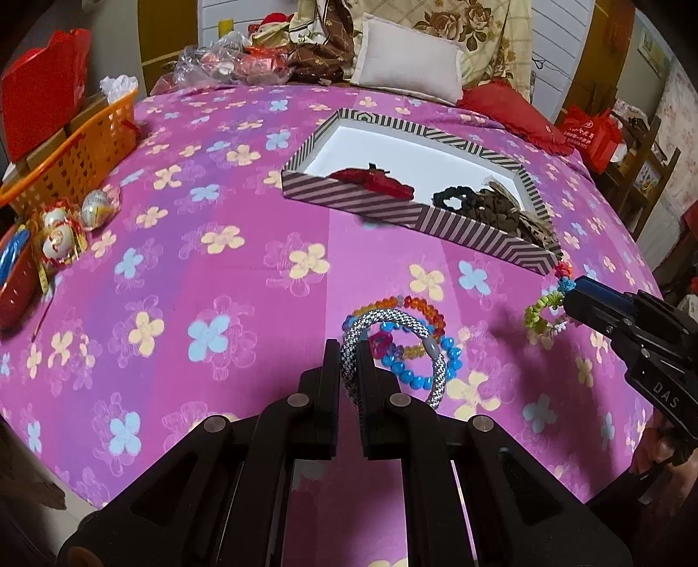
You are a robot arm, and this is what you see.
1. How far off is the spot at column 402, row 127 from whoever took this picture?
roughly 14.9 inches
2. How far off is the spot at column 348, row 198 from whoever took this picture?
roughly 10.3 inches
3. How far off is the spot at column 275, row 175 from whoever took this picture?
roughly 12.1 inches
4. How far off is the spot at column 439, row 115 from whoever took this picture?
roughly 18.3 inches
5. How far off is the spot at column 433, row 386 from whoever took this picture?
roughly 4.8 inches
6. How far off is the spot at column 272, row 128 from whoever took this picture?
roughly 15.4 inches
